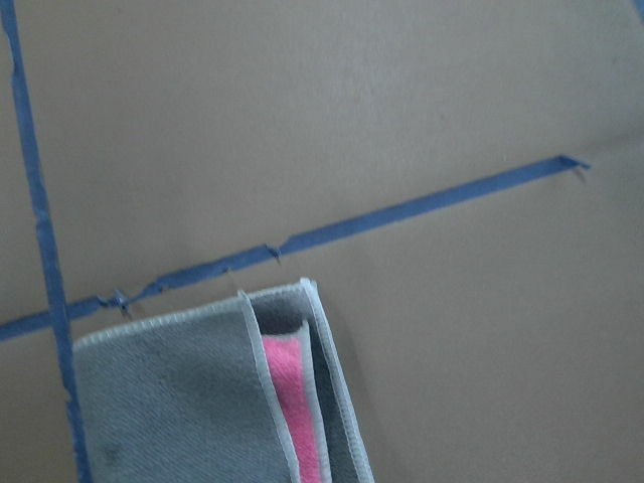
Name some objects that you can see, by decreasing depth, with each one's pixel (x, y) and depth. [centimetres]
blue tape: [264, 253], 26.9 cm
blue tape: [58, 321], 26.4 cm
gray folded cloth: [190, 395], 24.3 cm

